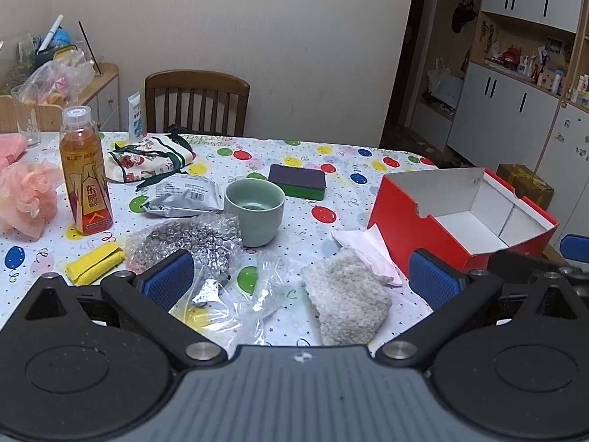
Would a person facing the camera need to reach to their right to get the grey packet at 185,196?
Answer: yes
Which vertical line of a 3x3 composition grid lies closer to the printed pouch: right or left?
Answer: left
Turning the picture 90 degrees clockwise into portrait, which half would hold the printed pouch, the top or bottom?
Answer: top
